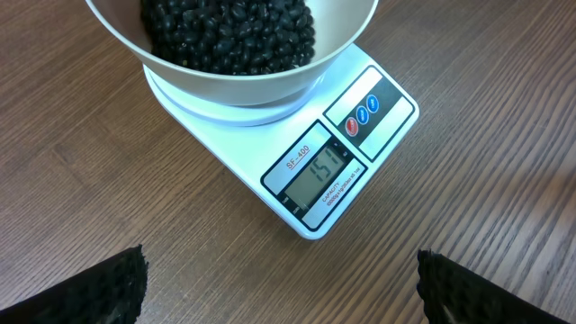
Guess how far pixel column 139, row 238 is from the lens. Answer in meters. 0.211 meters.
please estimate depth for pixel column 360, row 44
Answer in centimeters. 28.2 centimeters.
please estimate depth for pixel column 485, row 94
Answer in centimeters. 28.7 centimeters.
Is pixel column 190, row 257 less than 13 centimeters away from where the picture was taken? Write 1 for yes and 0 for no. 0
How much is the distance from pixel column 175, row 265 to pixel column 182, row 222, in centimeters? 3.0 centimeters.
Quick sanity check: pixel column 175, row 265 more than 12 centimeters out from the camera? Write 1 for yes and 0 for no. 1
